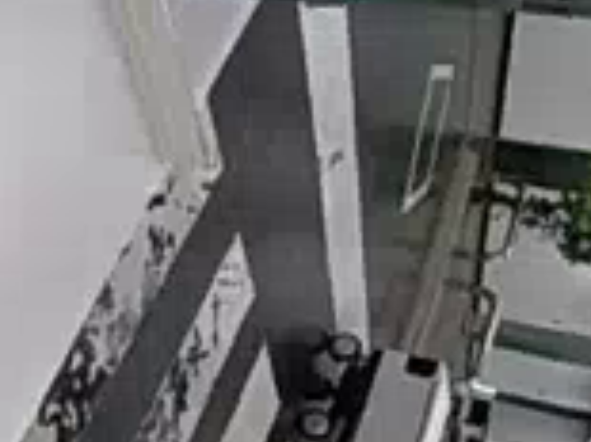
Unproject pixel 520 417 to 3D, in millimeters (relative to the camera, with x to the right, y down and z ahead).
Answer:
(4080, 3602, 15152)

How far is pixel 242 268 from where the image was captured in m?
3.168

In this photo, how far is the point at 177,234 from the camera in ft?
8.395

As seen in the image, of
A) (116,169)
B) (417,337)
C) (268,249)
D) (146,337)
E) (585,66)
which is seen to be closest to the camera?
(116,169)

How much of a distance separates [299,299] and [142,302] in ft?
5.510

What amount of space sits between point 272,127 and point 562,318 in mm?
11300

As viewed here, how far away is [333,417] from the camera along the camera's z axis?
449.6cm

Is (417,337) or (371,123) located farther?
(417,337)

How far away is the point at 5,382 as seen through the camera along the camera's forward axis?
0.557 m

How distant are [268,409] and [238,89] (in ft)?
5.432

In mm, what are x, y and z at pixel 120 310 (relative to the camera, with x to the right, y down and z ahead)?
(-494, 252, 2285)

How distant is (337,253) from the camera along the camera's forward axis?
454.0 centimetres

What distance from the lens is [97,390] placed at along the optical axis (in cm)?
222.9

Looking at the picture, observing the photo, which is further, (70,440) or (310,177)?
(310,177)

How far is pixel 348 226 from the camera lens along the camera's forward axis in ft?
15.385

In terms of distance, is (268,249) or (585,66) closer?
(268,249)

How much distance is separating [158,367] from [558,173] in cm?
940.2

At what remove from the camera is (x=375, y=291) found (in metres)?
5.781

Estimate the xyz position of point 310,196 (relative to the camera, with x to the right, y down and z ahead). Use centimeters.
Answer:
(6.2, -10.8, 387.9)

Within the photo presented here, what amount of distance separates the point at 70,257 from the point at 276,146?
8.963 feet

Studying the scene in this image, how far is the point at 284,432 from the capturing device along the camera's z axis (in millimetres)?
4159

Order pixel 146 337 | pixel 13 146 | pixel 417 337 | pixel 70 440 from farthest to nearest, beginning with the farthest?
pixel 417 337
pixel 146 337
pixel 70 440
pixel 13 146

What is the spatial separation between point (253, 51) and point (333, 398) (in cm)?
258.2
